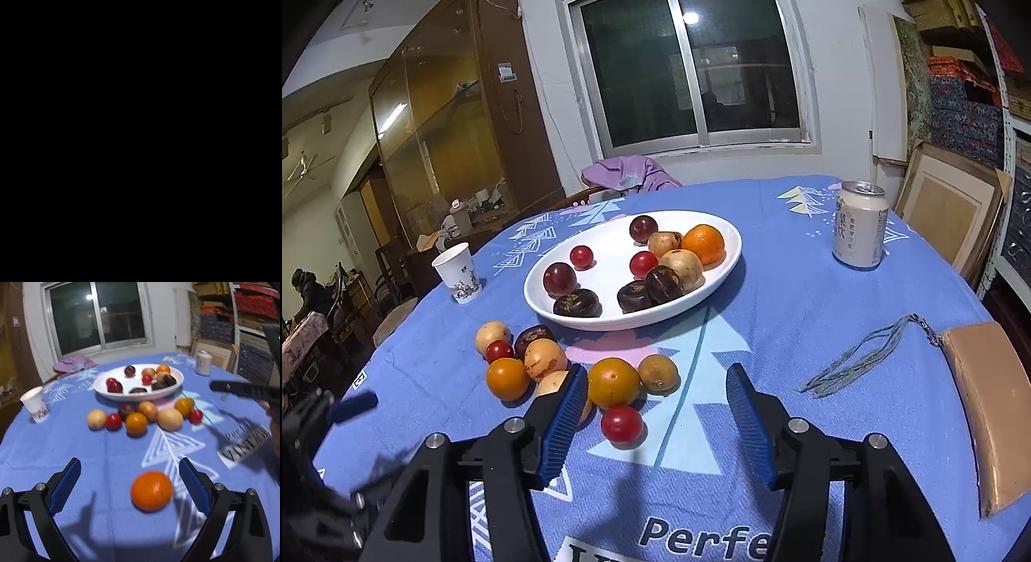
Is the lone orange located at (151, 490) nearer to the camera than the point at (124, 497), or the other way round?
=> The lone orange located at (151, 490)
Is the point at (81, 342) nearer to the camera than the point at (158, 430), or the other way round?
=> The point at (158, 430)
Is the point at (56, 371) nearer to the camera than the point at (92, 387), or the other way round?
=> The point at (92, 387)
